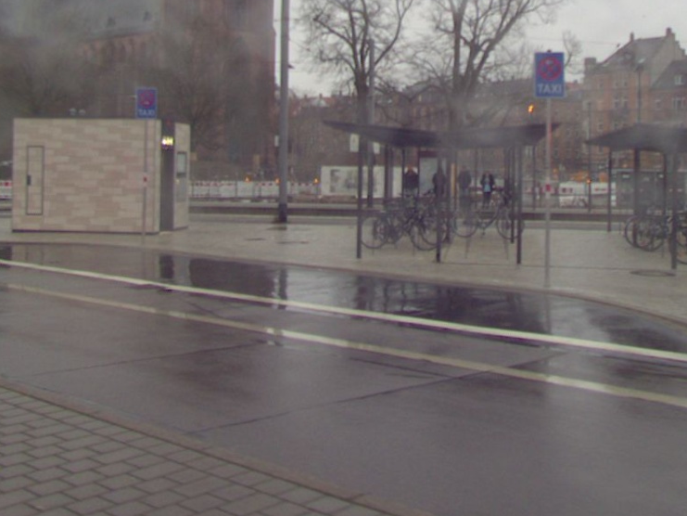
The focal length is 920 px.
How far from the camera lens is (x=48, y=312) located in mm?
23356

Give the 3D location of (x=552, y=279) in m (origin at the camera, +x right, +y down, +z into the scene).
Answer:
(3.26, 0.33, 14.41)

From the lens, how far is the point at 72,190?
23183mm

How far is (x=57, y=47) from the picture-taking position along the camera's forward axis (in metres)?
75.6

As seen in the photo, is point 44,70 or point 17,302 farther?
point 44,70

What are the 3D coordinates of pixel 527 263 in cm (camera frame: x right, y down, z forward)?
(354, 9, 1779)

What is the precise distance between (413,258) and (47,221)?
10.1m

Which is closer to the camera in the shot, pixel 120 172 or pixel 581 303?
pixel 581 303

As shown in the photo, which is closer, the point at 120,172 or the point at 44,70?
the point at 120,172

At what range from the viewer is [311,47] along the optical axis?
61.6m

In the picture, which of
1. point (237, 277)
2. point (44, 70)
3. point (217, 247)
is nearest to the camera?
point (237, 277)

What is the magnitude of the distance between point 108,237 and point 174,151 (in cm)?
281

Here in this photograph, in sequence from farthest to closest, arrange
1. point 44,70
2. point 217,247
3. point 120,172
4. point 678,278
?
point 44,70
point 120,172
point 217,247
point 678,278

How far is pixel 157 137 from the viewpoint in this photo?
63.4 feet

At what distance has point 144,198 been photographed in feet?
75.3

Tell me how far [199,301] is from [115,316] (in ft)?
39.5

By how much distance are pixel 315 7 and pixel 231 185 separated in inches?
510

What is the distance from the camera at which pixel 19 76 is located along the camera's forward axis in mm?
66676

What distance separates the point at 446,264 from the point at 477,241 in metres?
5.32

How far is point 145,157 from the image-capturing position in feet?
74.9

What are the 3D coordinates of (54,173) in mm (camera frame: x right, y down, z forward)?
(-7175, -2066, 23195)

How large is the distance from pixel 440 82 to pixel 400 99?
2948mm

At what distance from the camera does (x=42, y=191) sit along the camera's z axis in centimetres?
2327
